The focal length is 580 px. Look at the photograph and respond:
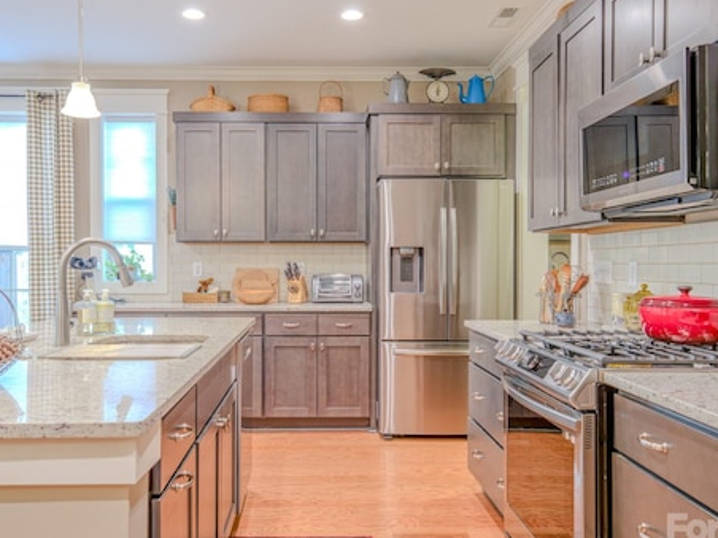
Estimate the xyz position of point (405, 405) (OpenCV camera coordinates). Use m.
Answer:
(0.32, 0.95, 4.02)

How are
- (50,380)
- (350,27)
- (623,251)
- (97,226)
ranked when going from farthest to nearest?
(97,226), (350,27), (623,251), (50,380)

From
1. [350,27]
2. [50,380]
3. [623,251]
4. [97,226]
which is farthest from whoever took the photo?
[97,226]

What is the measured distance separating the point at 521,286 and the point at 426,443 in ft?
4.18

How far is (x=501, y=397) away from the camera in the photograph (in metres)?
2.58

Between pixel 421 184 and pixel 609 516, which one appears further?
pixel 421 184

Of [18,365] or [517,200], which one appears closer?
[18,365]

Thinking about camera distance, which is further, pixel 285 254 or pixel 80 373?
pixel 285 254

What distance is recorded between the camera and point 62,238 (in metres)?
4.41

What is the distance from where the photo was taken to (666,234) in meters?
2.54

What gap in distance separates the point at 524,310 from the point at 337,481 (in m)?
1.79

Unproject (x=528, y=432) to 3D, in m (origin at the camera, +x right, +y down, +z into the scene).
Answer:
(0.59, 0.57, 2.06)

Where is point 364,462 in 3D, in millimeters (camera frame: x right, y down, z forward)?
(30, 1189, 3548)

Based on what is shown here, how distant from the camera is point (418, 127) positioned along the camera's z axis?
4.15 meters

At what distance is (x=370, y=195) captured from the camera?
4350 mm

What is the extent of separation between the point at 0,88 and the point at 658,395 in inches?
198

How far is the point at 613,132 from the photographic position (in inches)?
84.5

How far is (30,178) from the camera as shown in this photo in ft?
14.3

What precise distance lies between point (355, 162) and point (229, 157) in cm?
97

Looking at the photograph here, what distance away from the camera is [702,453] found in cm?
126

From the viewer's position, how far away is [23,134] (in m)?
4.52

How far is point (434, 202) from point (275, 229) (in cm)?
125

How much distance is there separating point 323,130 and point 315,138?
0.09m
